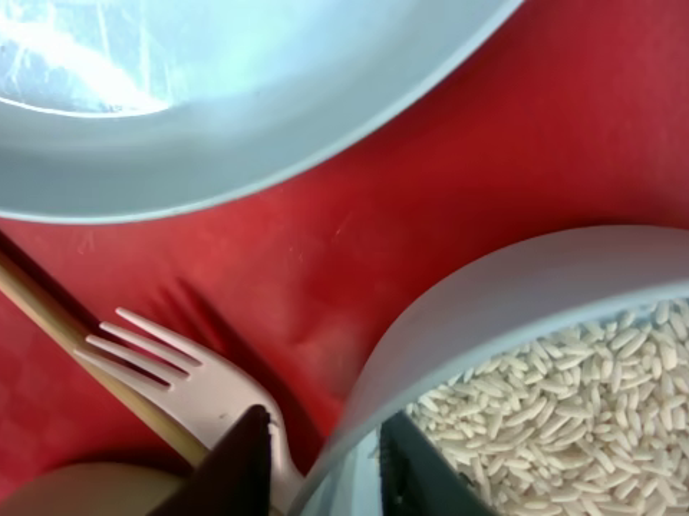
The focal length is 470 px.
As for the spot at pixel [336, 146] and the spot at pixel [241, 208], the farther away is the spot at pixel [241, 208].
Measured in 3D, the distance from the spot at pixel [122, 320] to the spot at pixel [241, 208] is 0.044 meters.
The spot at pixel [305, 36] appears at a camera distance of 0.080 meters.
